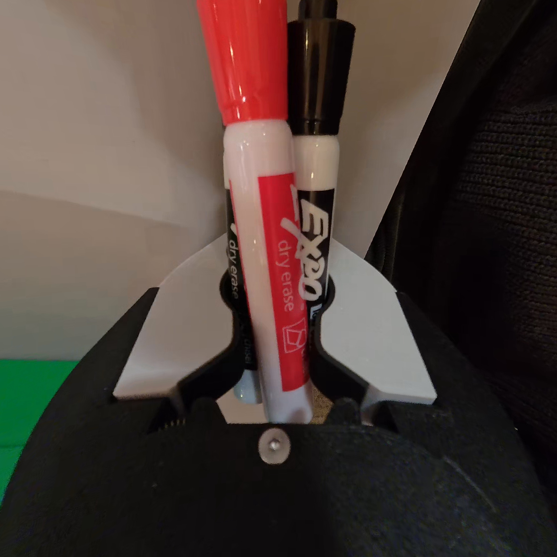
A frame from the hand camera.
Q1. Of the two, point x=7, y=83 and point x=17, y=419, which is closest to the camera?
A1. point x=7, y=83

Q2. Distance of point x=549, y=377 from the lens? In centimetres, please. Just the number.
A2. 18.7

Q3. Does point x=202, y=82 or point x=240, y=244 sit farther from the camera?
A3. point x=202, y=82

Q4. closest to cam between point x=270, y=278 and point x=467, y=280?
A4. point x=270, y=278

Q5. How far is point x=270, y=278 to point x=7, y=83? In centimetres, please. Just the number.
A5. 12.1

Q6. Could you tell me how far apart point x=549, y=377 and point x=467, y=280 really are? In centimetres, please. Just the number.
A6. 7.8

